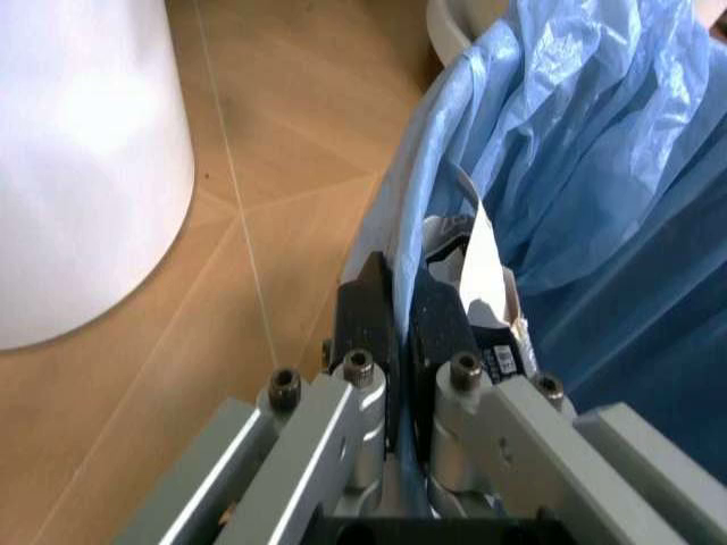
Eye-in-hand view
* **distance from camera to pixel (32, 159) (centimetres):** 25.8
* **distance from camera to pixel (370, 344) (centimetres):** 9.5
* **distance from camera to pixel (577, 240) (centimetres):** 20.1
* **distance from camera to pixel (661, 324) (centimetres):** 20.5
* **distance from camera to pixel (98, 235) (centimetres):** 33.8
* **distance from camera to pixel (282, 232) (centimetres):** 48.5
